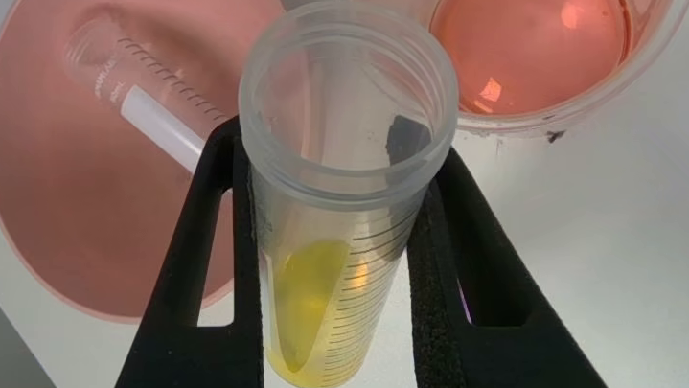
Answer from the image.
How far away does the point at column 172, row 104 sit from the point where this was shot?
246 mm
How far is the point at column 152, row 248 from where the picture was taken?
272 mm
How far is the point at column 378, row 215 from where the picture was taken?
102 mm
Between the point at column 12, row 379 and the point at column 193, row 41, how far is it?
537 mm
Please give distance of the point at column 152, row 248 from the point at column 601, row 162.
188 mm
